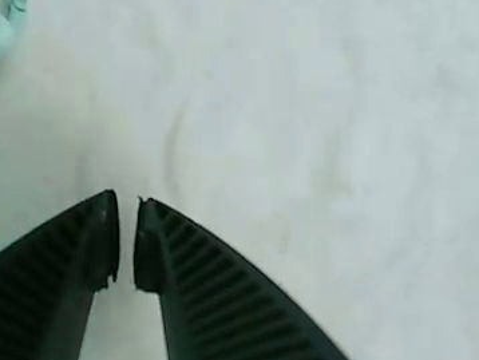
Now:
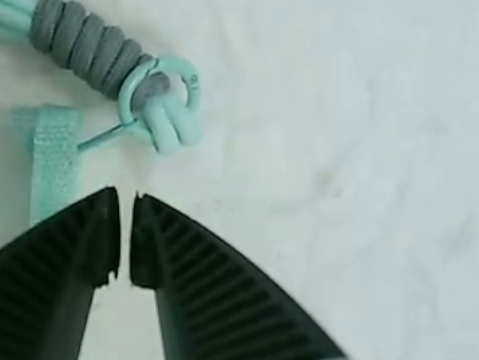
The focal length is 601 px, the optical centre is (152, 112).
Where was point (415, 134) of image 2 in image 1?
[378, 103]
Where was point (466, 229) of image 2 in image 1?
[476, 204]
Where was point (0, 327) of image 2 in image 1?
on the gripper
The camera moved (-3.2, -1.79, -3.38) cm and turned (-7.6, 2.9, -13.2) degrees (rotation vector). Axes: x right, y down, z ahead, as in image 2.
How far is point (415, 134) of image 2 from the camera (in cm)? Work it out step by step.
In image 1: (378, 103)
Lens distortion: small
With the camera's turn undone = (378, 103) rotated by (7.6, -2.9, 13.2) degrees = (350, 72)
Shift in x = 350 - 415 = -65 px
Pixels from centre = 350 - 152 = 198 px
Depth = (focal length * move right - pixels from centre * move ahead) / shift = (601 * (-3.2) - 198 * (-3.38)) / (-65) = (-1923.2 - (-669.24)) / (-65) = -1253.96 / (-65) = 19.3 cm
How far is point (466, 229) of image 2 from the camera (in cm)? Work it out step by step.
In image 1: (476, 204)
Lens distortion: small
With the camera's turn undone = (476, 204) rotated by (7.6, -2.9, 13.2) degrees = (413, 188)
Shift in x = 413 - 466 = -53 px
Pixels from centre = 413 - 152 = 261 px
Depth = (focal length * move right - pixels from centre * move ahead) / shift = (601 * (-3.2) - 261 * (-3.38)) / (-53) = (-1923.2 - (-882.18)) / (-53) = -1041.02 / (-53) = 19.6 cm
